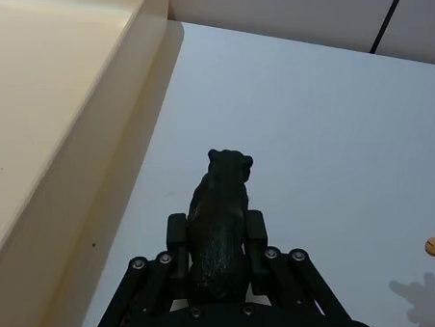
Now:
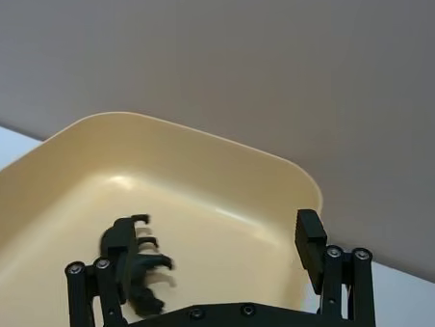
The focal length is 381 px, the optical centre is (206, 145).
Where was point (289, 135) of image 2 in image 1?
out of view
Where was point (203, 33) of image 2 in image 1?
out of view
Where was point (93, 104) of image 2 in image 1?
out of view
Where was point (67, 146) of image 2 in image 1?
out of view
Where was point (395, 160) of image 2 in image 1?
out of view
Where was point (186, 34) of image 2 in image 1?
out of view
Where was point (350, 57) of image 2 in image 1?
out of view
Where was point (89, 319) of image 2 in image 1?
on the gripper
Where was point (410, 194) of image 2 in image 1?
out of view
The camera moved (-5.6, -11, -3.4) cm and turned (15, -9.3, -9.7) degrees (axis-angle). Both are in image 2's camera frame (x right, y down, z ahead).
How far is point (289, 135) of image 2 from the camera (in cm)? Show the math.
In image 1: out of view, so can't triangulate
Depth: about 34.3 cm
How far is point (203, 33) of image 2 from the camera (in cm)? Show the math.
In image 1: out of view, so can't triangulate
Depth: about 32.1 cm
